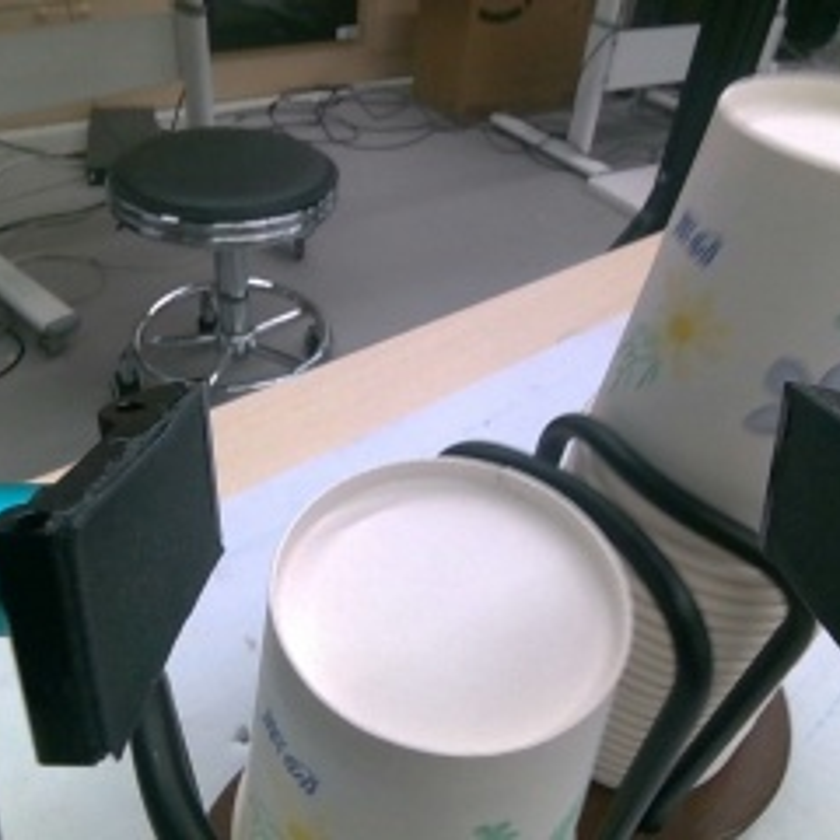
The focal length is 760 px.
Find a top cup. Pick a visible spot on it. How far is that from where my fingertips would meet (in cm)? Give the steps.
Where the fingertips would meet: at (488, 469), depth ≈ 11.4 cm
Top cup: at (435, 645), depth ≈ 11.0 cm
Ahead = object depth - fingertip depth = 11.0 - 11.4 = -0.4 cm
Right of the fingertips ≈ -0.8 cm
Down from the fingertips ≈ 2.5 cm
Distance = sqrt(ahead^2 + right^2 + down^2) = sqrt((-0.4)^2 + (-0.8)^2 + 2.5^2) = 2.7 cm
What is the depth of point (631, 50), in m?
2.02
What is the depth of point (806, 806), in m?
0.23
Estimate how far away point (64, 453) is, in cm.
122.2
